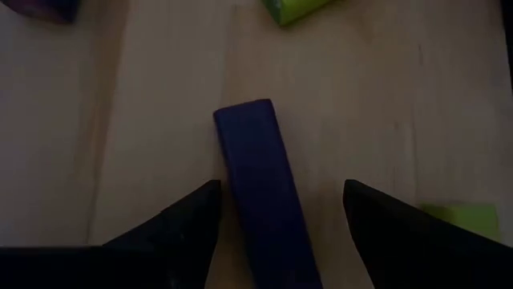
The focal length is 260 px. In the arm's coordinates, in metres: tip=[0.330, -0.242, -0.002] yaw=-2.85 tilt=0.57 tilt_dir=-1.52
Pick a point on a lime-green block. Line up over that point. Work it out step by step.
Lime-green block: pixel (474, 217)
Spot straight below the gripper: (282, 192)
Error right in the image ≈ 0.075 m
Error up in the image ≈ -0.010 m
Image right, in the arm's axes = (cos(yaw), sin(yaw)) = (cos(-2.85), sin(-2.85)) = (-0.958, -0.287)
Image up, in the arm's axes = (-sin(yaw), cos(yaw)) = (0.287, -0.958)
Move = error right · image right + error up · image up = 0.075 · (-0.958, -0.287) + (-0.010) · (0.287, -0.958) = (-0.075, -0.012) m
Target = tip + move = (0.330, -0.242) + (-0.075, -0.012) = (0.255, -0.254) m
Length of the move = √((-0.075)² + (-0.012)²) = 0.076 m
Lined up already (within 0.02 m)? 0.076 ≥ 0.02, so no
